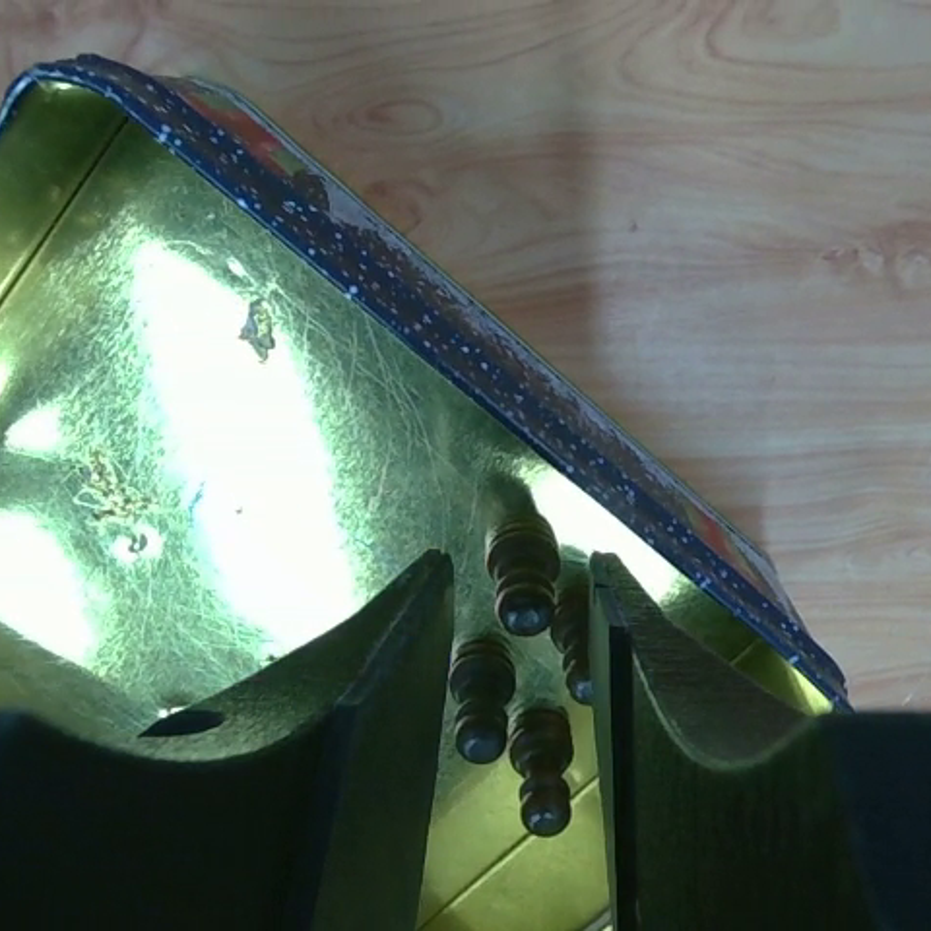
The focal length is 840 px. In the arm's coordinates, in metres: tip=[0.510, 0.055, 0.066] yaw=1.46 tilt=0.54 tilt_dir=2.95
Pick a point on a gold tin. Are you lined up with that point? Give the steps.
Gold tin: pixel (146, 408)
Going straight down, the gripper lands at: (518, 500)
Offset right in the picture ≈ -0.076 m
Offset up in the picture ≈ 0.022 m
Picture right, in the arm's axes = (cos(yaw), sin(yaw)) = (cos(1.46), sin(1.46)) = (0.111, 0.994)
Picture up, in the arm's axes = (-sin(yaw), cos(yaw)) = (-0.994, 0.111)
Move = offset right × picture right + offset up × picture up = -0.076 × (0.111, 0.994) + 0.022 × (-0.994, 0.111) = (-0.030, -0.073) m
Target = tip + move = (0.510, 0.055) + (-0.030, -0.073) = (0.480, -0.018) m
Distance to move = √((-0.030)² + (-0.073)²) = 0.079 m
Lined up (within 0.02 m)? 0.079 ≥ 0.02, so no
